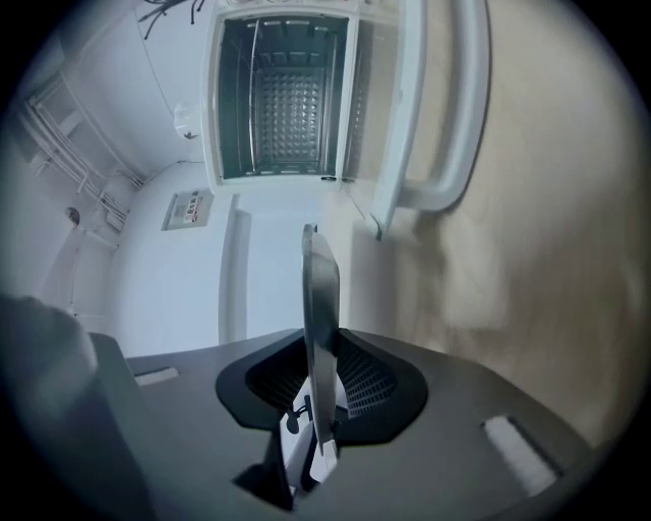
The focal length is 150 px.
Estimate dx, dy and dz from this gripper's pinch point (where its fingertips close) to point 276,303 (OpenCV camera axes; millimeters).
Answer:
(-389, 308, 1019)

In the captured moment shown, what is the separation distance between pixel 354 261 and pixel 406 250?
6.02 inches

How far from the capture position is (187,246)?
1.011 m

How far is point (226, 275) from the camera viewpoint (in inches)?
42.37

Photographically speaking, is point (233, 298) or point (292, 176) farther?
point (233, 298)

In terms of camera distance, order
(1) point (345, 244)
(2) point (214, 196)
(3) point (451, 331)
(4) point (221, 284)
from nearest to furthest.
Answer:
(3) point (451, 331) < (1) point (345, 244) < (4) point (221, 284) < (2) point (214, 196)

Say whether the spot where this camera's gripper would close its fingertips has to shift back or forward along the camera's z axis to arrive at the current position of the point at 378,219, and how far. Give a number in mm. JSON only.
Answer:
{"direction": "back", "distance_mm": 20}

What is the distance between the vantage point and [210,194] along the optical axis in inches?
46.88

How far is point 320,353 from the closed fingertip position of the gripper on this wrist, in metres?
0.018

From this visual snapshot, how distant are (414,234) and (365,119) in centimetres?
19.4

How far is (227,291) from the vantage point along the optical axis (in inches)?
42.29

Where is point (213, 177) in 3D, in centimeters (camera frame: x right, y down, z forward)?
(-20.1, -13.9, 21.7)

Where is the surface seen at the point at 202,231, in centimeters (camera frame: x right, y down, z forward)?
(-103.6, -21.1, 106.9)

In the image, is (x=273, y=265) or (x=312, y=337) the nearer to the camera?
(x=312, y=337)

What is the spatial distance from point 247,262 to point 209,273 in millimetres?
315

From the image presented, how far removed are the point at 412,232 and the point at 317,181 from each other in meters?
0.198

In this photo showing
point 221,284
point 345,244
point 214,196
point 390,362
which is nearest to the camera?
point 390,362

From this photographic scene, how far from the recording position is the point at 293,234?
1.320 metres

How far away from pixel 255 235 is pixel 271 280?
0.423 metres

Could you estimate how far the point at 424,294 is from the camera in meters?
0.118

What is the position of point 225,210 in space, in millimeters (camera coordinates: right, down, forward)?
(-874, -399, 1147)

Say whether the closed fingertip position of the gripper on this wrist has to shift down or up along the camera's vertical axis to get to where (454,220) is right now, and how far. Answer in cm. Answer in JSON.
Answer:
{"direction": "up", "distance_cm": 7.8}

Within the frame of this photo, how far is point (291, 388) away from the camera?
3.30 inches

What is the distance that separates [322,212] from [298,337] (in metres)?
0.666

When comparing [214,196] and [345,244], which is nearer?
[345,244]

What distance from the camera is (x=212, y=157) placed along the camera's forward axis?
0.647ft

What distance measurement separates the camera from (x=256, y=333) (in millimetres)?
1034
